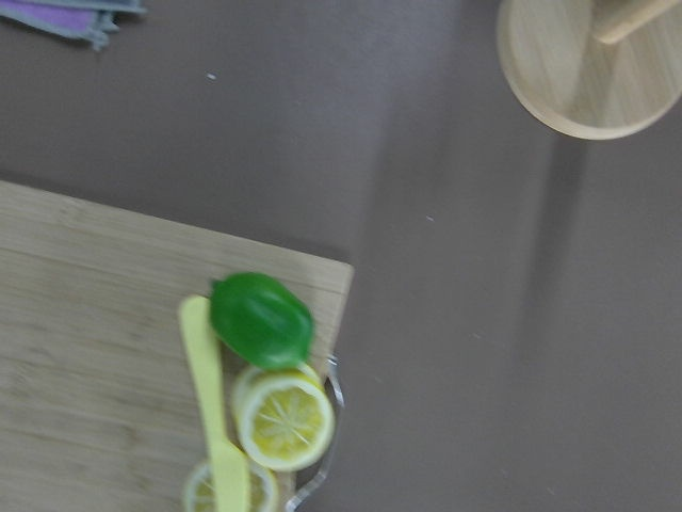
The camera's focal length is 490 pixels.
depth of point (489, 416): 35 centimeters
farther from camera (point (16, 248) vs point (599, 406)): Point (599, 406)
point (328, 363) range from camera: 33 centimeters
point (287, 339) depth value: 28 centimeters
